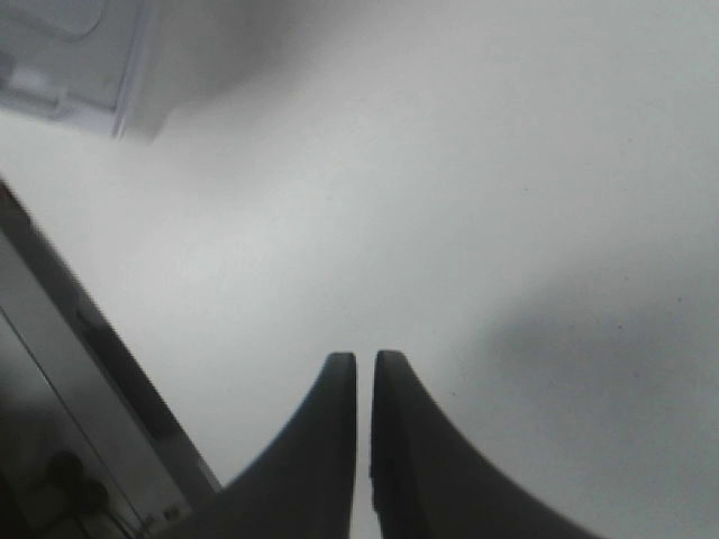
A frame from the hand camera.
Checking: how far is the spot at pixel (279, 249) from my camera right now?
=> Roughly 233mm
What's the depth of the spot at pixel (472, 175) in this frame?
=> Roughly 221mm
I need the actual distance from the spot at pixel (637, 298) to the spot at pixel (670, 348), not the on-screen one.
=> Roughly 22mm
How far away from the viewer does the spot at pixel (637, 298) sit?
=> Roughly 212mm
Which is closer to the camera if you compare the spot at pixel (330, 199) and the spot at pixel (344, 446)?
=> The spot at pixel (344, 446)
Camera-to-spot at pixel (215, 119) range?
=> Roughly 237mm
